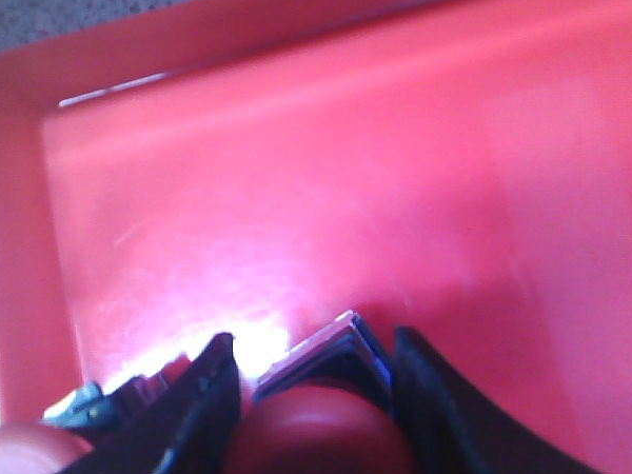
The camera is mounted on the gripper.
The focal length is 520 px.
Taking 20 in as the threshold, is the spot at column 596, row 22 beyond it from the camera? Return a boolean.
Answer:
false
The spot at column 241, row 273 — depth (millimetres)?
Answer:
190 mm from the camera.
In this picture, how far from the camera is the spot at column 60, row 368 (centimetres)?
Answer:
Around 18.2 cm.
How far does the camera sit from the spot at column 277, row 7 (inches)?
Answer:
7.0 in or so.
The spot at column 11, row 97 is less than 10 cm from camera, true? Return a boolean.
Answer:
false
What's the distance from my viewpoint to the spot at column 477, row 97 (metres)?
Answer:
Depth: 0.194 m.
